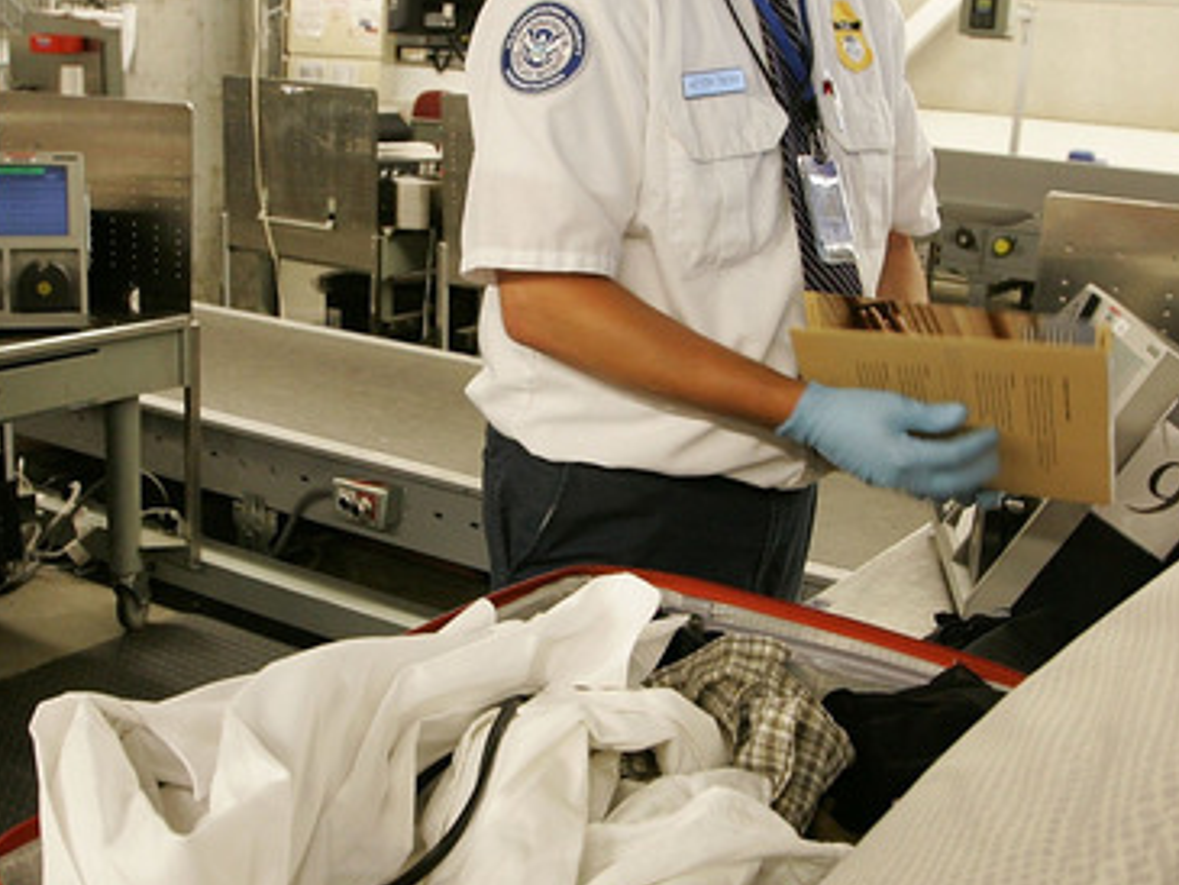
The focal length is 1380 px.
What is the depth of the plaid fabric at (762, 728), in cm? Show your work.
Opposite edges: (682, 631), (834, 783)
True span: about 14.8 cm
Apparent span = sqrt((834 - 682)^2 + (783 - 631)^2) = 215 px
Distance from the camera = focal length * true span / apparent span = 1380 * 14.8 / 215 = 95.0 cm
